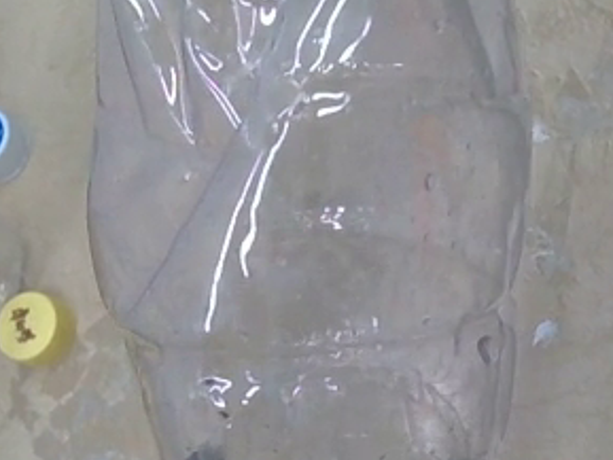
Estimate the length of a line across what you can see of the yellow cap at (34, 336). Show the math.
Actual size ≈ 2.9 cm
Edge pixels: (34, 293), (34, 363)
Apparent size = 363 − 293 = 70 px
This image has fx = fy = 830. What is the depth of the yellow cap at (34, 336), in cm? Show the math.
Distance = focal length × actual size / apparent size = 830 × 2.9 / 70 = 34.4 cm
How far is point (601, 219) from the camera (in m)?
0.296
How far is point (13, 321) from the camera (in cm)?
33.5
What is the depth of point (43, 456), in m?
0.328
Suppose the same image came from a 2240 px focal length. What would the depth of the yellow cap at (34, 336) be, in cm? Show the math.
Distance = focal length × actual size / apparent size = 2240 × 2.9 / 70 = 92.8 cm
